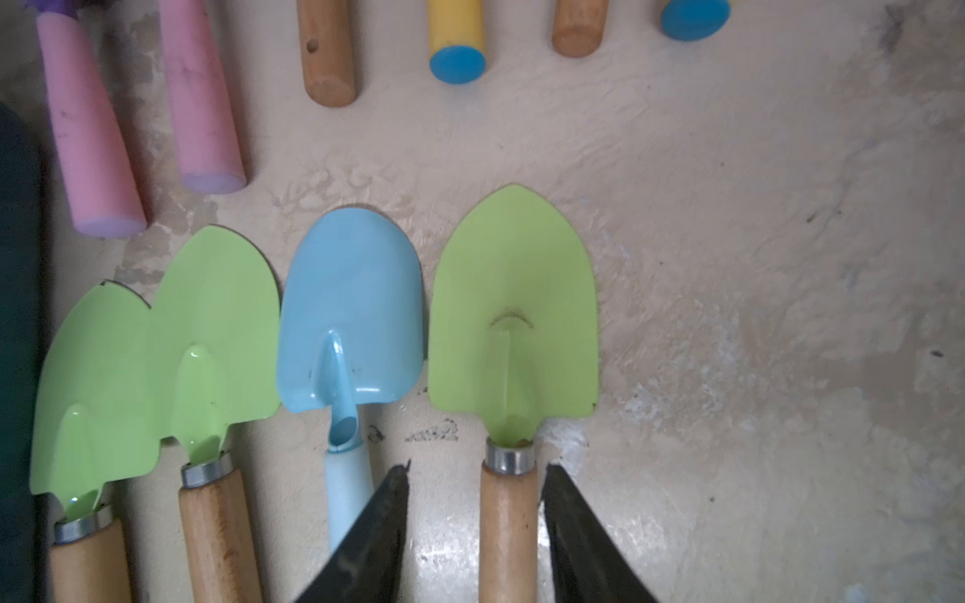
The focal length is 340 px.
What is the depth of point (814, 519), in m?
0.134
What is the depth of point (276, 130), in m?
0.178
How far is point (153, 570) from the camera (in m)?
0.169
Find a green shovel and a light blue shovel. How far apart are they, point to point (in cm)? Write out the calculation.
Green shovel: pixel (514, 331), depth ≈ 14.0 cm
Light blue shovel: pixel (350, 344), depth ≈ 14.2 cm
Offset across the image ≈ 6.9 cm
Depth offset = 14.2 − 14.0 = 0.2 cm
Distance = √(offset across the image² + depth offset²) = √(6.9² + 0.2²) = 6.9 cm
